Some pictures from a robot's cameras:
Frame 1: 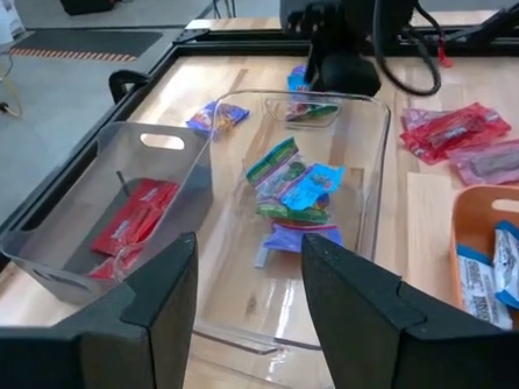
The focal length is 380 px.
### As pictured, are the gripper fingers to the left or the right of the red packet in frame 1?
left

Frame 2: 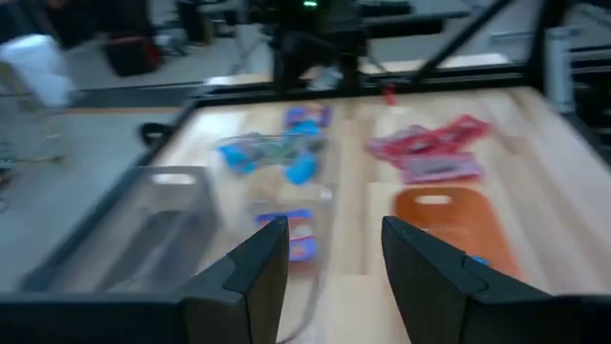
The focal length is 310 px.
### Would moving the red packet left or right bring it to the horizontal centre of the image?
left

